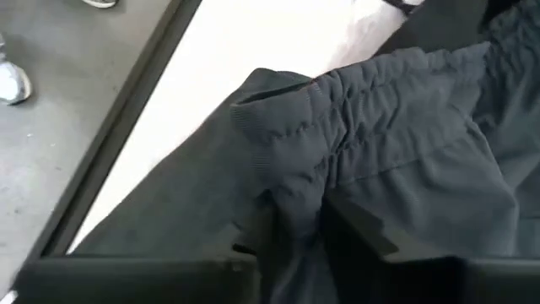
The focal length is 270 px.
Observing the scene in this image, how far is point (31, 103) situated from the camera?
209 mm

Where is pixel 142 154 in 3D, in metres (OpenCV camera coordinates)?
(-0.100, 0.000, 0.209)

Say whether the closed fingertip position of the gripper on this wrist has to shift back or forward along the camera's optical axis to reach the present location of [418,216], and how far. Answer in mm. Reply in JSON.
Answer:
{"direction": "forward", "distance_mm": 30}

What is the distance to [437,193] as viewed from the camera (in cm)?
14.3

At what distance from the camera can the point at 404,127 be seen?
0.137 meters

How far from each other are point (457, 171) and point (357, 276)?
0.111 meters

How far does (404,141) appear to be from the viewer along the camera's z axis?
0.452ft

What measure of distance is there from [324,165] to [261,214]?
4.6cm

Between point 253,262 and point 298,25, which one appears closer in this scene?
point 253,262

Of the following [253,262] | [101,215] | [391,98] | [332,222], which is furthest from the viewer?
[101,215]

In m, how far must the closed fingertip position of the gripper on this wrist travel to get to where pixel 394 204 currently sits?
0.059

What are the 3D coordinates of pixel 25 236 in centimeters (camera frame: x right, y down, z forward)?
(-18.7, 6.2, 20.4)

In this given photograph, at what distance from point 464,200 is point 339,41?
7.01 inches

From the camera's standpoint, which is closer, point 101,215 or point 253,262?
point 253,262

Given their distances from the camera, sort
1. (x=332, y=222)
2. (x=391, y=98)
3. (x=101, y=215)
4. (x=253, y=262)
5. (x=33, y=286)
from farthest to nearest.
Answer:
(x=101, y=215) > (x=391, y=98) > (x=332, y=222) > (x=253, y=262) > (x=33, y=286)

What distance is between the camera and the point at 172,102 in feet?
0.709

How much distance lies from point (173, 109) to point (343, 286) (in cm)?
18.4

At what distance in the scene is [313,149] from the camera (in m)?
0.107

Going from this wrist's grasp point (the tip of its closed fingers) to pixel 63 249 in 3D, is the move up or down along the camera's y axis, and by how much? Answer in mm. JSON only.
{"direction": "down", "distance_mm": 53}

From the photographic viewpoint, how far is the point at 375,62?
0.124m

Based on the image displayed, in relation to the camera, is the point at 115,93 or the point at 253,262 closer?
the point at 253,262

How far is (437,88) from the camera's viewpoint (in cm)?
14.5

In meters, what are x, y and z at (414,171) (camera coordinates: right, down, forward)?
(0.075, 0.009, 0.143)

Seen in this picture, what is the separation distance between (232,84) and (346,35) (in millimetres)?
122

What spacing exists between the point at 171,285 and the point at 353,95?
10.5cm

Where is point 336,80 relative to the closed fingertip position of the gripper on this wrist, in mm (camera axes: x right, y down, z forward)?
(16, -49, 4)

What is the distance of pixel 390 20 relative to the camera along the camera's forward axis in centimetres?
27.4
